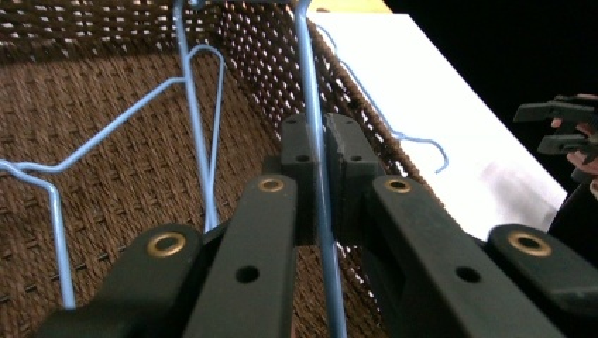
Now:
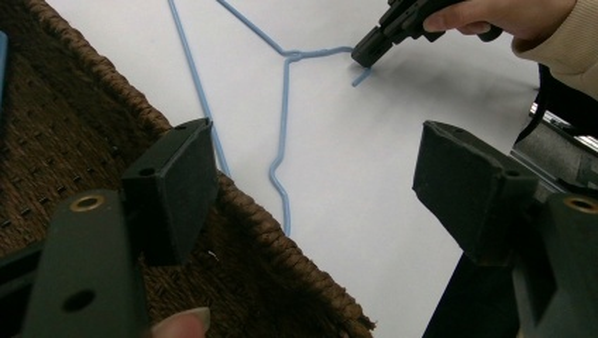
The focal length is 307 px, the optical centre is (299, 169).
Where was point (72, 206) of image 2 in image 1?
on the gripper
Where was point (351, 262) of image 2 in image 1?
hidden
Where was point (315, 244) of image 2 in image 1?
hidden
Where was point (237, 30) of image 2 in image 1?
hidden
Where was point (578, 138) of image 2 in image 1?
hidden
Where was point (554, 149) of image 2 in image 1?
hidden
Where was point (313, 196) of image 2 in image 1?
hidden
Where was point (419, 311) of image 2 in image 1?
out of view
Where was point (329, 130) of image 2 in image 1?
hidden
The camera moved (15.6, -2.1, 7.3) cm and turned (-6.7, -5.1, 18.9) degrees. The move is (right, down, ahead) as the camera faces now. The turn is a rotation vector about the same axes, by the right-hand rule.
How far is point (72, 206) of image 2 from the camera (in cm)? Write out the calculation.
In image 1: it moves with the camera, so can't triangulate
Depth by eye: about 7.2 cm
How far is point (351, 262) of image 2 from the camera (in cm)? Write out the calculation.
In image 1: hidden, so can't triangulate
Depth by eye: about 23.1 cm
